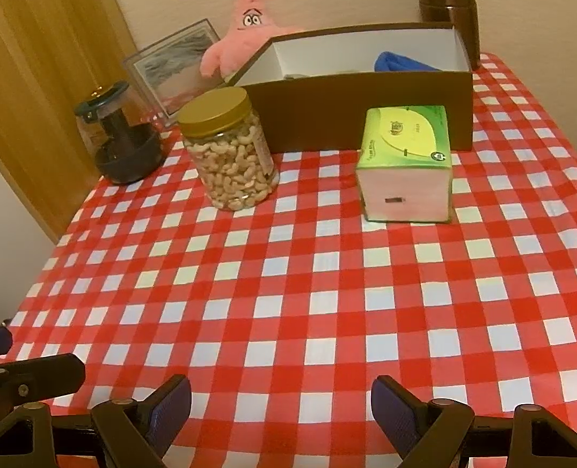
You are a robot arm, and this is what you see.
When the pink star plush at (242, 39) and the point at (197, 271) are compared by camera distance, the farther is the pink star plush at (242, 39).
The brown open box at (318, 113) appears at a camera distance of 53.5cm.
The brown canister at (449, 7) is at a depth of 61.4cm.
The depth of the green tissue pack at (406, 162) is 38.2cm.
Checking the point at (167, 266) against the point at (503, 79), the one with less depth is the point at (167, 266).
